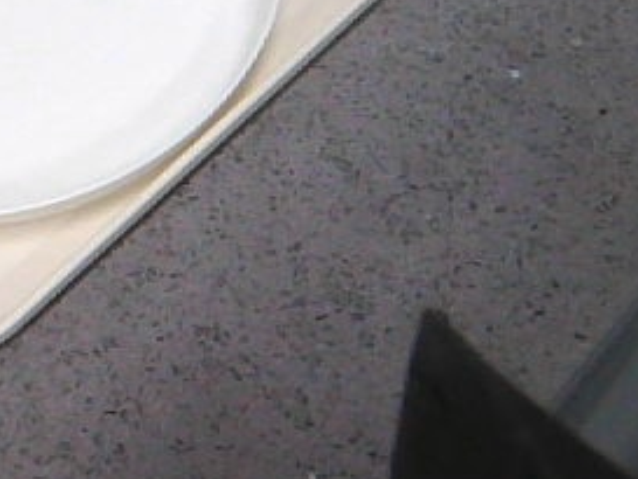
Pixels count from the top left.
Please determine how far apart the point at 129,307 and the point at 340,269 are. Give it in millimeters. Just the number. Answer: 59
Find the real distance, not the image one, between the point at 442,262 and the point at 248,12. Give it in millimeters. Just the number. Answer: 96
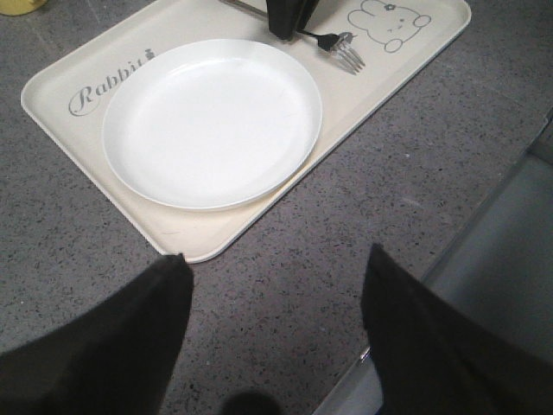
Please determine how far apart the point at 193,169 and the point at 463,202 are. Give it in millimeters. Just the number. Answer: 211
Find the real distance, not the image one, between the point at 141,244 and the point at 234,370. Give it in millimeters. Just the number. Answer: 116
